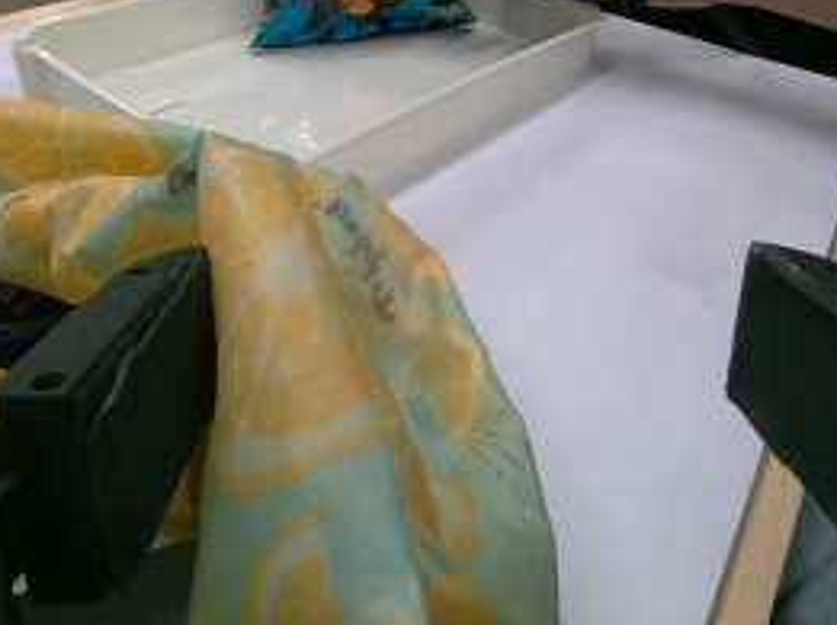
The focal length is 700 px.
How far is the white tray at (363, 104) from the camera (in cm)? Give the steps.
Physical size: about 32.1 cm
Edges: (16, 59), (561, 82)
Size in the image = sqrt((561 - 16)^2 + (82 - 59)^2) = 545 px
Distance from the camera = focal length * physical size / size in the image = 700 * 32.1 / 545 = 41.2 cm
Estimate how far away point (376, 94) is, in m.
0.426
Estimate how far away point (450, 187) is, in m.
0.352
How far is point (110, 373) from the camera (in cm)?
6.9
